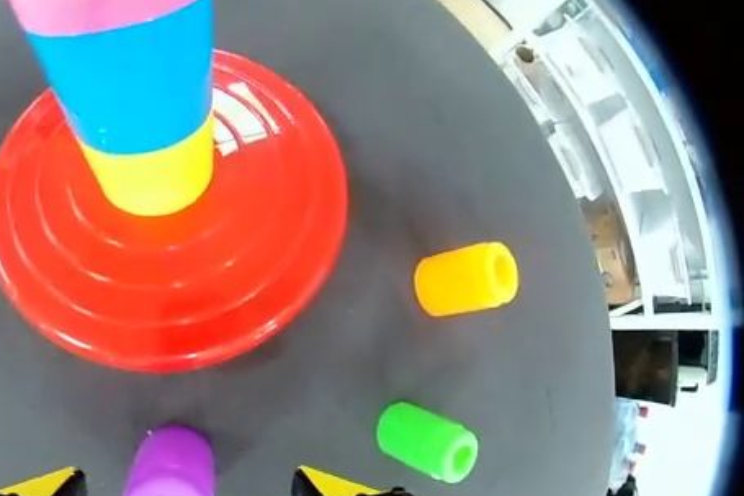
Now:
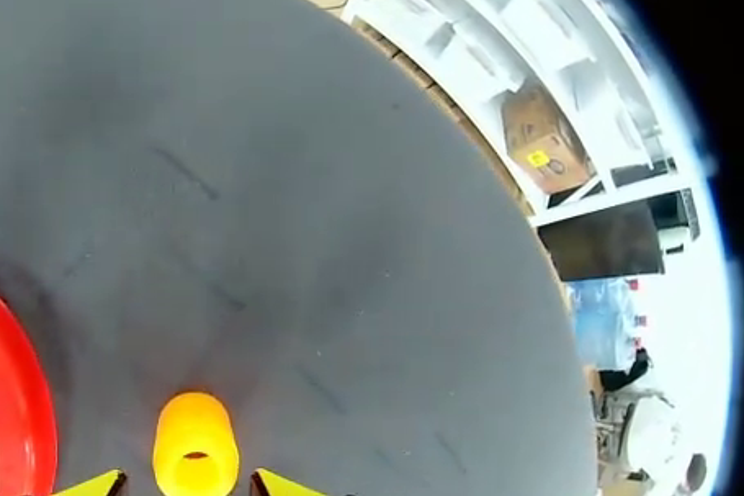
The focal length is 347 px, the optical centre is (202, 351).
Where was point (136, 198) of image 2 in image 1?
[424, 117]
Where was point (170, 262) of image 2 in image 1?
[443, 165]
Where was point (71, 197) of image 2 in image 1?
[380, 89]
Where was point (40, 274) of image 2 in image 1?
[353, 119]
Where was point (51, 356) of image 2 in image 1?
[354, 176]
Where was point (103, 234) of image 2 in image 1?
[403, 124]
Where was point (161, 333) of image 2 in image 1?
[435, 202]
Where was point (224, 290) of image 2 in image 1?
[471, 199]
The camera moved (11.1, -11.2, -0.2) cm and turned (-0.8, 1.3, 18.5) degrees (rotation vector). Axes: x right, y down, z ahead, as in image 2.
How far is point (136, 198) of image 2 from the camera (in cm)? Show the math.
In image 1: (424, 117)
Lens distortion: too large to triangulate
Depth: about 14.5 cm
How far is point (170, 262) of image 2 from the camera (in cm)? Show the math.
In image 1: (443, 165)
Lens distortion: too large to triangulate
Depth: about 14.8 cm
